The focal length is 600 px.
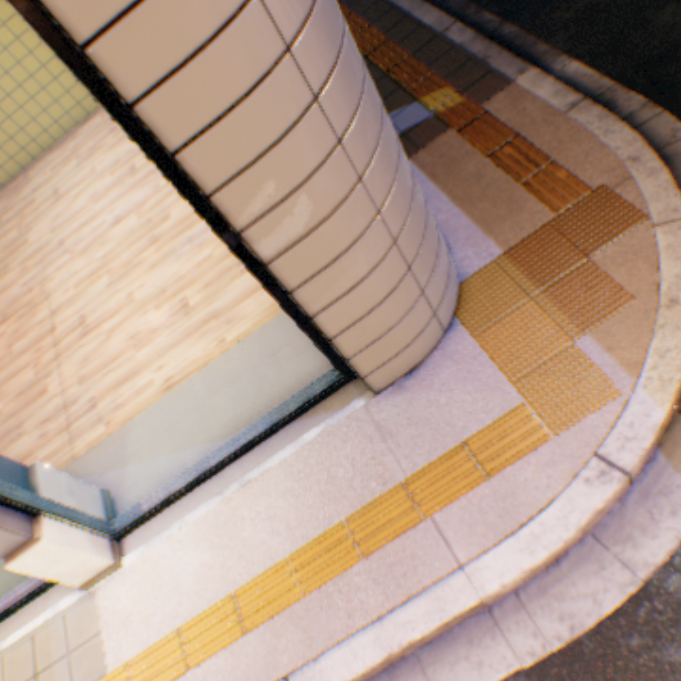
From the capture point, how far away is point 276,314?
564cm

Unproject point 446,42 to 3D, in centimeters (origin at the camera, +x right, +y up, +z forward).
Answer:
(111, 314, 664)

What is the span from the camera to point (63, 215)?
847cm

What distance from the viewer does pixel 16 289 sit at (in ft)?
26.3

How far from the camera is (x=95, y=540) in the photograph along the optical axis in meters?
4.76

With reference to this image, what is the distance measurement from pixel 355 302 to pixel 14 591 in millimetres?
4170

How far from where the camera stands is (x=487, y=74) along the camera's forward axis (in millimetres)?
6081

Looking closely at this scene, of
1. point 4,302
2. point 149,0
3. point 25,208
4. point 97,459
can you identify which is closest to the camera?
point 149,0

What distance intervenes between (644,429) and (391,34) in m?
5.45

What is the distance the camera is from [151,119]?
263 centimetres

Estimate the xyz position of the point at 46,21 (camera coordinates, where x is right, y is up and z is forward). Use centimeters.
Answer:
(-120, 129, 248)

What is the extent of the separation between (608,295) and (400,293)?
148cm

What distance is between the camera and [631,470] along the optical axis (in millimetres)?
3657

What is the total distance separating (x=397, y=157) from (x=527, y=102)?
2505mm

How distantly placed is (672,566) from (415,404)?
1.88 metres

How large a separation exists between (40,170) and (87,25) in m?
8.34

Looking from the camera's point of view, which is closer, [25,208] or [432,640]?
[432,640]

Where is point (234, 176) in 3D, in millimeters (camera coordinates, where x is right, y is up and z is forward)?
(-520, 790, 2969)

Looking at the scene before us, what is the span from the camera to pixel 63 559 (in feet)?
14.8

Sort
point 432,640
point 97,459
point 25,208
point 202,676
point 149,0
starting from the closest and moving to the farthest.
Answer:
point 149,0
point 432,640
point 202,676
point 97,459
point 25,208

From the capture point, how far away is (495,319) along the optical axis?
181 inches

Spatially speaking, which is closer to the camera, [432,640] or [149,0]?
[149,0]
